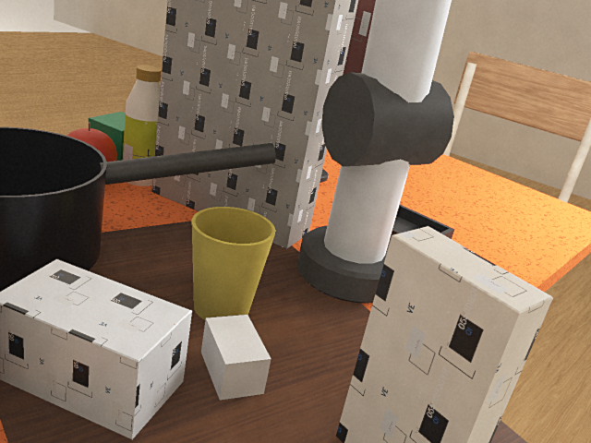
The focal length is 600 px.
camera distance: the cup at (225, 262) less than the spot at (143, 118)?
yes
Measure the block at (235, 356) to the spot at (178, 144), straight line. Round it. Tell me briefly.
14 inches or so.
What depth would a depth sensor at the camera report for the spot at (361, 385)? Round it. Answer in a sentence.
Its depth is about 16 inches.
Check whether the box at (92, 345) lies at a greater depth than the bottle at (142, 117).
no
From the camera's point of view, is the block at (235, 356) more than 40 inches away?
no
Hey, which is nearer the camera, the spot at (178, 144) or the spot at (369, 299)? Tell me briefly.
The spot at (369, 299), by the look of it.
